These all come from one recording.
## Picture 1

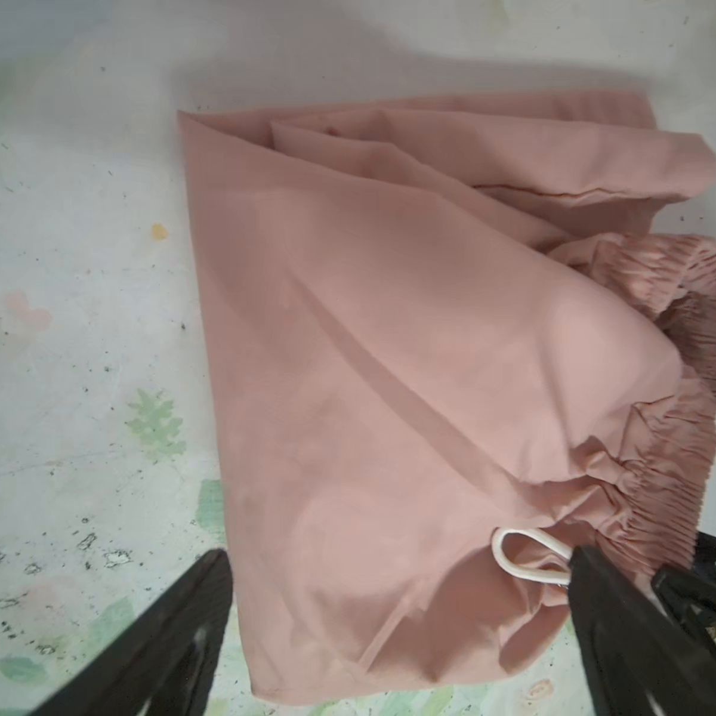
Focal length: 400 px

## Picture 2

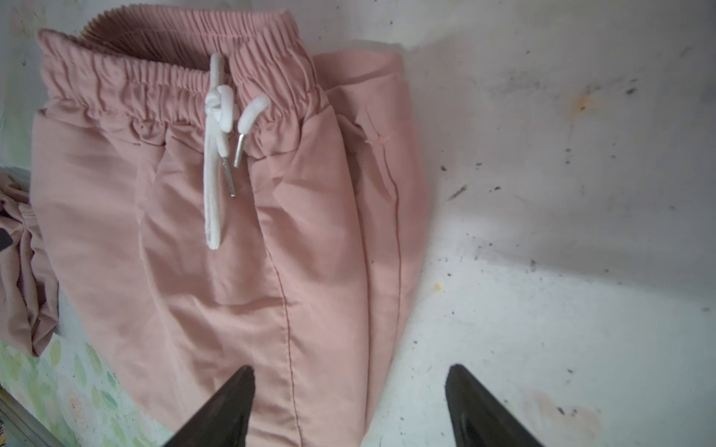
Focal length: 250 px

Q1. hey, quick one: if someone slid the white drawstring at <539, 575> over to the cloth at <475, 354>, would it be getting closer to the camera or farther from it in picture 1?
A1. closer

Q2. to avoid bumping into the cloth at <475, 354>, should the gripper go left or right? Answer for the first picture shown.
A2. left

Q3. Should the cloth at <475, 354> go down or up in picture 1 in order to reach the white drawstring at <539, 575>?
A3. down

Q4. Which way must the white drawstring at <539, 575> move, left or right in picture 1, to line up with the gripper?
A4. left

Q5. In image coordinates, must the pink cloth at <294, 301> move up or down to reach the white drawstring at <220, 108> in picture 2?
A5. up

